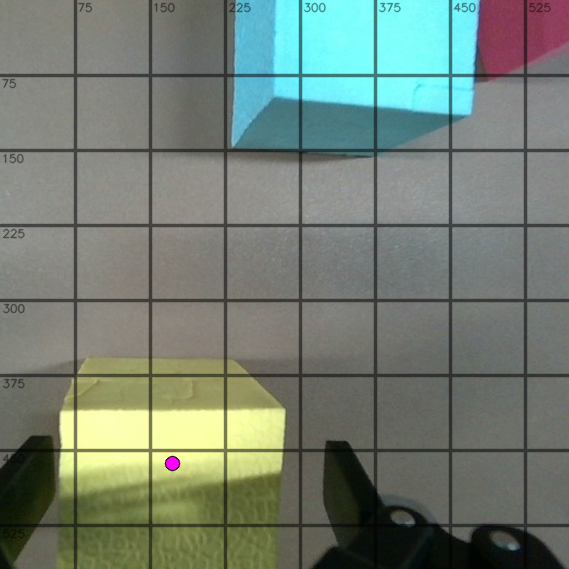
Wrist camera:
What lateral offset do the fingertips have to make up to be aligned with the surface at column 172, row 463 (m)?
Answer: 0.002 metres left
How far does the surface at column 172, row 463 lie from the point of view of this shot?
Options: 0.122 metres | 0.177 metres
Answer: 0.122 metres
